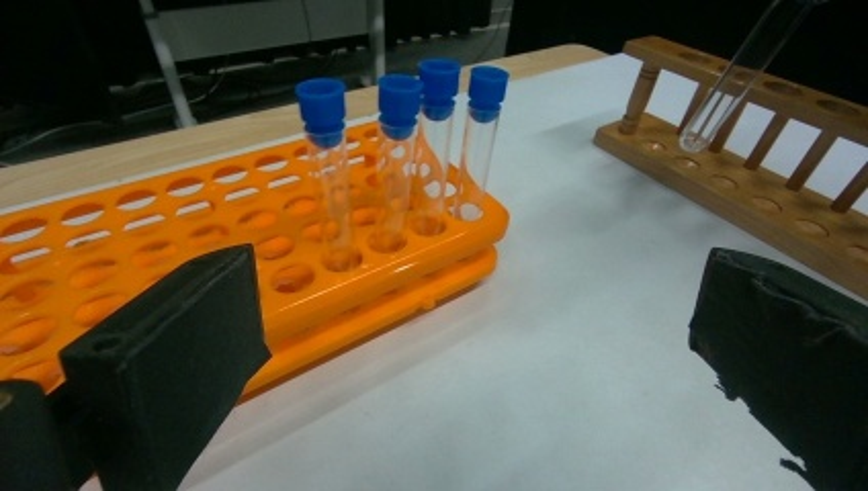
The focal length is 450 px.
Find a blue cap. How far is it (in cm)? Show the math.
Position in the image: (400, 86)
Edges: (400, 74), (400, 138)
Size in pixels = 138 - 74 = 64 px
Real size ~ 2.3 cm
Depth = focal length * real size / size in pixels = 450 * 2.3 / 64 = 16.2 cm
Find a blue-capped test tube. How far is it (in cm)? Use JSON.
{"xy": [320, 93], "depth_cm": 15.1}
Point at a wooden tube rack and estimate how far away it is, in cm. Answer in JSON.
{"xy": [809, 224], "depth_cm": 28.9}
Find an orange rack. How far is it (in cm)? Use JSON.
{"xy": [91, 244], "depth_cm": 19.4}
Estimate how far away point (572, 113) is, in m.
0.425
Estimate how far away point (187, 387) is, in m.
0.065
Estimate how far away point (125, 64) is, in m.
1.750
